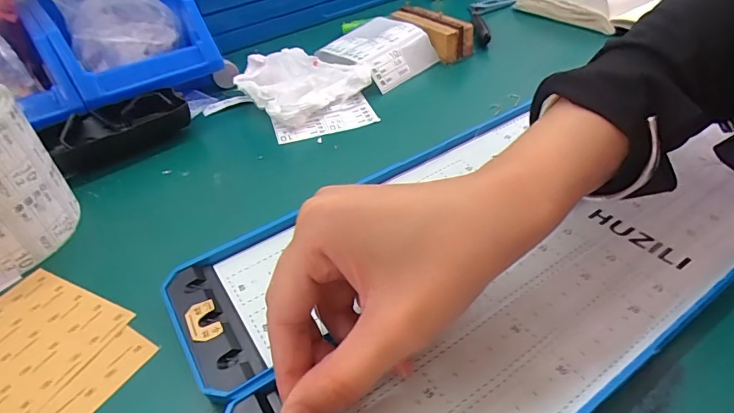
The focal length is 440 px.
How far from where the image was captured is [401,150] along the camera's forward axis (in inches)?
15.50

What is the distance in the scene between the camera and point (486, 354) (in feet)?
0.645

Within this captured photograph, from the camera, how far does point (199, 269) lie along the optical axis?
0.805 ft

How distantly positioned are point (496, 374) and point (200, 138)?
29.8cm

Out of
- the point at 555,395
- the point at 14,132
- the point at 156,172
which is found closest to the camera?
the point at 555,395

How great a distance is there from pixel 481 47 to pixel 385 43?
0.353 feet

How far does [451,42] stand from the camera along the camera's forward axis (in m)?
0.429

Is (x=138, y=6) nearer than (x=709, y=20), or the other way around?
(x=709, y=20)

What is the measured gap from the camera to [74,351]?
220 millimetres

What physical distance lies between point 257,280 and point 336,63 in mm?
251

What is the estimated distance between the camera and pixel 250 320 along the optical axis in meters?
0.221

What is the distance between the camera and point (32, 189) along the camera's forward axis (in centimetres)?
26.0

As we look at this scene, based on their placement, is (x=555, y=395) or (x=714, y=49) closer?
(x=555, y=395)

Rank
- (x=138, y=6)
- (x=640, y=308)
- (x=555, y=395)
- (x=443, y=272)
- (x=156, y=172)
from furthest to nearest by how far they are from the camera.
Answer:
(x=138, y=6) → (x=156, y=172) → (x=640, y=308) → (x=555, y=395) → (x=443, y=272)

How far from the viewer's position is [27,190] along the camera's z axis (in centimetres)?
25.8

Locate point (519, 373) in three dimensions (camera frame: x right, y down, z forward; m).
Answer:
(0.065, 0.071, 0.189)

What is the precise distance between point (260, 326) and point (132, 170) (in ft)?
0.636

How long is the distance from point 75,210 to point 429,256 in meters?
0.264

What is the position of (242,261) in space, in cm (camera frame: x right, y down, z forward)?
(-7.1, 3.1, 25.2)

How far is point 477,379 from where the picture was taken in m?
0.189

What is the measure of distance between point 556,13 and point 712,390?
0.437 meters

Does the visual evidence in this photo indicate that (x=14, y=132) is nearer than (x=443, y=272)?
No

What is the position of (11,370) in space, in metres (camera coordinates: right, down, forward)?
(-0.171, 0.079, 0.213)
